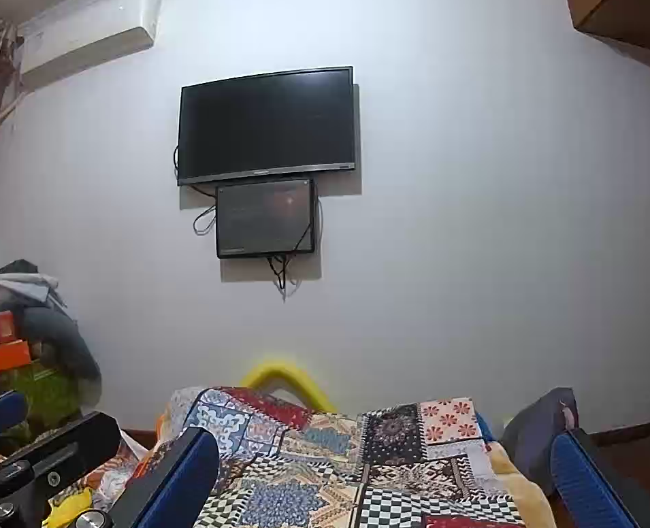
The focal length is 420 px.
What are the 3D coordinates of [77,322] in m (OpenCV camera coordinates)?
(-1.195, 0.237, 1.758)

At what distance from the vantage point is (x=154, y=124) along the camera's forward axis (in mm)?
1722

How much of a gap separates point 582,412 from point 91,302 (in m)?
2.329

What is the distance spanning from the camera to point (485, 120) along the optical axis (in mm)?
1586

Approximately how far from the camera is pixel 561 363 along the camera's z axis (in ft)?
5.152

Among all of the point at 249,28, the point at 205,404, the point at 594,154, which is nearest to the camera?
the point at 205,404

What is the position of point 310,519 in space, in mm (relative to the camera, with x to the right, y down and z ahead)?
(-29, 343, 496)

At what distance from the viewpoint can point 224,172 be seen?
63.58 inches

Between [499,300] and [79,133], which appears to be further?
[79,133]

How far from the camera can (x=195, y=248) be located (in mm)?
1706

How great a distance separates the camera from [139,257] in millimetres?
1728

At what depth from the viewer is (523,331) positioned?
1.584m

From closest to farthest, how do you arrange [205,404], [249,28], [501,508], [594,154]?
[501,508], [205,404], [594,154], [249,28]

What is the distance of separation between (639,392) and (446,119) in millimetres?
1565

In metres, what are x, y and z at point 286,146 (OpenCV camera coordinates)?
(-0.154, -0.457, 1.593)

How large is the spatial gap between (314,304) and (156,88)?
48.70 inches

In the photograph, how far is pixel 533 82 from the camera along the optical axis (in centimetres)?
156.3

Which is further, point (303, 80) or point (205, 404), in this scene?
point (303, 80)

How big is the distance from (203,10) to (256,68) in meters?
0.479

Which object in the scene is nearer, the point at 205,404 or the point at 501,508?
the point at 501,508

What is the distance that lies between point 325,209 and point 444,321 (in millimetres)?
644

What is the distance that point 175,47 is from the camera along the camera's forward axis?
1.713 meters

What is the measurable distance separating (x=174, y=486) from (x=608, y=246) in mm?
1932
